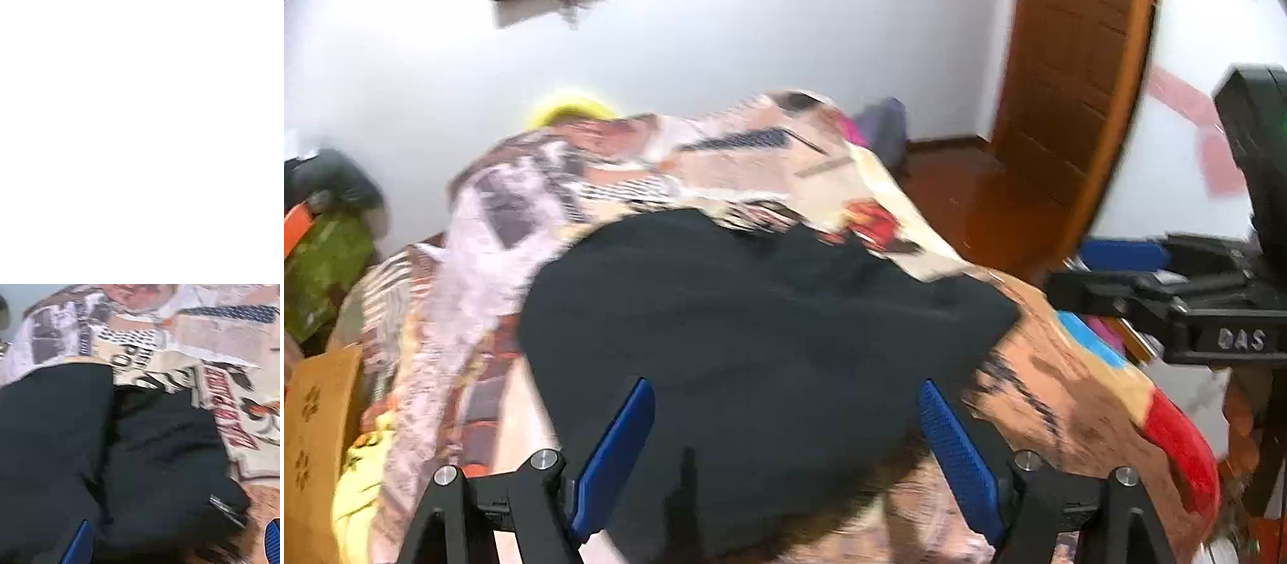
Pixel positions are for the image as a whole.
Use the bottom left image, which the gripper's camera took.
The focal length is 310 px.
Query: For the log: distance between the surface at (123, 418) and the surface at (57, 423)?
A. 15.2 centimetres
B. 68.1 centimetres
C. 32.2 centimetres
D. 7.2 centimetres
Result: D
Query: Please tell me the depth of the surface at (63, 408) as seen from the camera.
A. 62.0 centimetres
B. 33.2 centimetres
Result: B
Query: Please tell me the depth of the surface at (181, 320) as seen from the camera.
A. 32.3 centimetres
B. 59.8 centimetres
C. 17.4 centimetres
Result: B
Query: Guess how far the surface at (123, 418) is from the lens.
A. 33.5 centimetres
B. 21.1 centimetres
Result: A
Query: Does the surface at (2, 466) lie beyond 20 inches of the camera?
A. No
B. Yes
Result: A
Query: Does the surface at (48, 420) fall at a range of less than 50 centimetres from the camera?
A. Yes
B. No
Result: A
